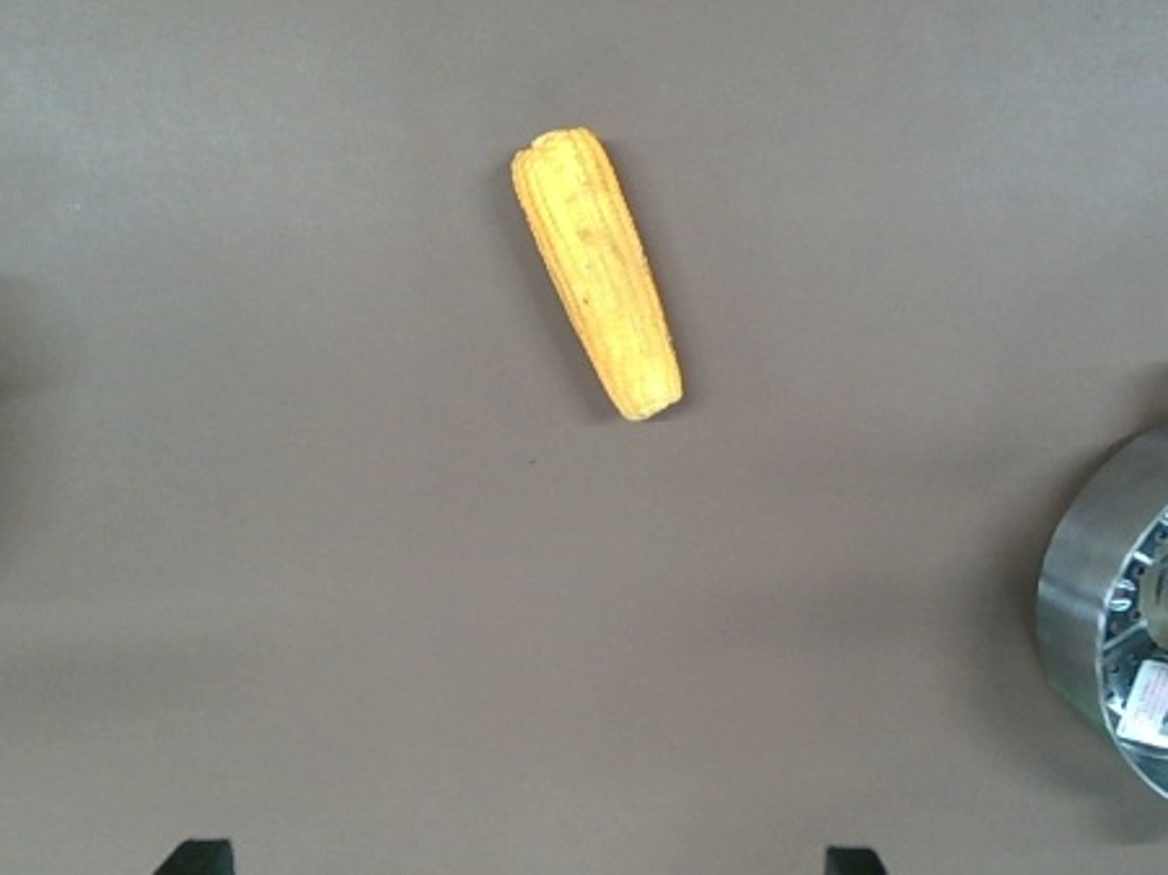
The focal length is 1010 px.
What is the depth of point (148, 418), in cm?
56.6
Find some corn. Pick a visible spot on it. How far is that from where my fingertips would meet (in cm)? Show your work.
Where the fingertips would meet: at (538, 871), depth ≈ 16.4 cm
Corn: at (565, 185), depth ≈ 50.2 cm
Ahead = object depth - fingertip depth = 50.2 - 16.4 = 33.8 cm
Right of the fingertips ≈ -0.9 cm
Down from the fingertips ≈ -22.1 cm
Distance = sqrt(ahead^2 + right^2 + down^2) = sqrt(33.8^2 + (-0.9)^2 + (-22.1)^2) = 40.4 cm
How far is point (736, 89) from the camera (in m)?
0.54
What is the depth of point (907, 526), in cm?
60.1
